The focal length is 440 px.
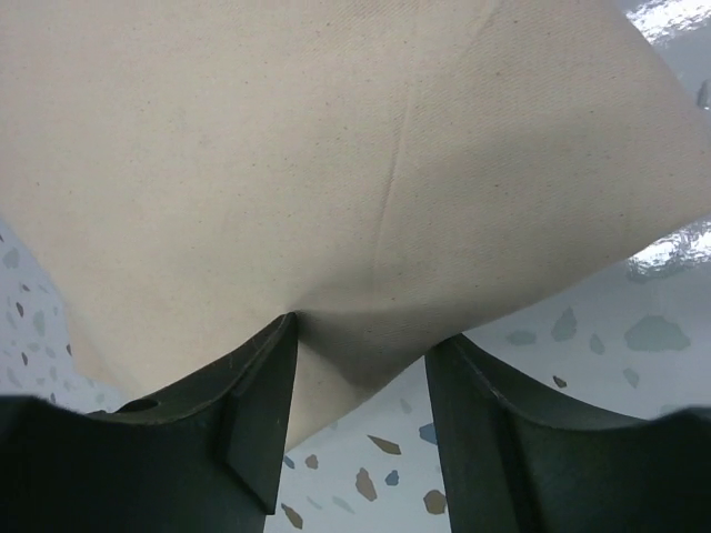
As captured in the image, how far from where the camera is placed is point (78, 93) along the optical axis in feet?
0.604

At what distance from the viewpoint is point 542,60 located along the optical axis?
0.128m

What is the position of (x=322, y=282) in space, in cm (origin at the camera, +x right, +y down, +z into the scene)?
(-1.6, 0.3, 16.5)

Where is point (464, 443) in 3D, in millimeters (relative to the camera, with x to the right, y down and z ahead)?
(20, 34, 86)

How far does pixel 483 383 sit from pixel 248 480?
2.00 inches

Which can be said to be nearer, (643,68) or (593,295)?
(643,68)

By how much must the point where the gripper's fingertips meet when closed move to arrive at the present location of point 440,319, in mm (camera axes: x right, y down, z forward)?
(29, -2, 7)

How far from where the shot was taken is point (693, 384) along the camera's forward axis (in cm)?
15.6

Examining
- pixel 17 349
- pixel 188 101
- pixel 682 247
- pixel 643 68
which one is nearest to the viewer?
pixel 643 68

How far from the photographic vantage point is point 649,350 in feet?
0.522

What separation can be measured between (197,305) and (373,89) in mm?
118

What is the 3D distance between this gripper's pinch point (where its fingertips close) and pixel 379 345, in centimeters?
2.2

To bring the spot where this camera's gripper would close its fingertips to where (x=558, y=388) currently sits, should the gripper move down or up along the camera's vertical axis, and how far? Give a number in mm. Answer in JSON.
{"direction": "down", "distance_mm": 29}

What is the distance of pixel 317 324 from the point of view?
173 mm

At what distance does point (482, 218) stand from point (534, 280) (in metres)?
0.029

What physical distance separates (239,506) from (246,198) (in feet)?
0.382

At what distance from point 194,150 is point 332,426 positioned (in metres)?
0.155

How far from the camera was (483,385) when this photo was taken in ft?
0.282

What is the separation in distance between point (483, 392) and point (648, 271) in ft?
0.350

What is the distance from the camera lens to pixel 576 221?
140 mm

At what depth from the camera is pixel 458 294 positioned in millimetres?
152

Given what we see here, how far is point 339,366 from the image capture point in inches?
6.99

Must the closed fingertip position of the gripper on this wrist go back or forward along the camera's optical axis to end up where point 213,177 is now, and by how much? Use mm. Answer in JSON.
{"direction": "forward", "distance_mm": 21}

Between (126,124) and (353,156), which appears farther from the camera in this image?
(126,124)

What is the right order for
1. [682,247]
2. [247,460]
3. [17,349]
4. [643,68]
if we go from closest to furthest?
1. [247,460]
2. [643,68]
3. [682,247]
4. [17,349]

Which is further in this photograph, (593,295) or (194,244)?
(194,244)

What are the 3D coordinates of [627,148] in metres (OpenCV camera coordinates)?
(0.080, -0.038, 0.131)
